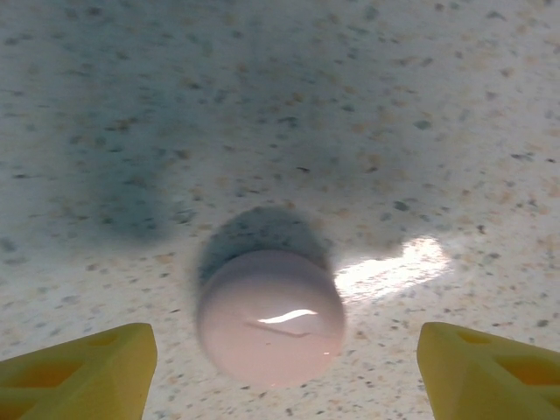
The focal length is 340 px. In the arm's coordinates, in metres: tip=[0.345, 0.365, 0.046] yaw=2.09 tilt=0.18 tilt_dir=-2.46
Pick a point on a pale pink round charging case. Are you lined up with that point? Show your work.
Pale pink round charging case: pixel (269, 319)
Where the gripper would land: (287, 314)
Error right in the picture ≈ -0.005 m
Error up in the picture ≈ -0.001 m
Picture right, in the arm's axes = (cos(yaw), sin(yaw)) = (cos(2.09), sin(2.09)) = (-0.496, 0.868)
Picture up, in the arm's axes = (-sin(yaw), cos(yaw)) = (-0.868, -0.496)
Move = error right * picture right + error up * picture up = -0.005 * (-0.496, 0.868) + (-0.001) * (-0.868, -0.496) = (0.003, -0.004) m
Goal = tip + move = (0.345, 0.365) + (0.003, -0.004) = (0.348, 0.361) m
Length of the move = sqrt(0.003^2 + (-0.004)^2) = 0.005 m
Lined up (within 0.02 m)? 0.005 < 0.02, so yes
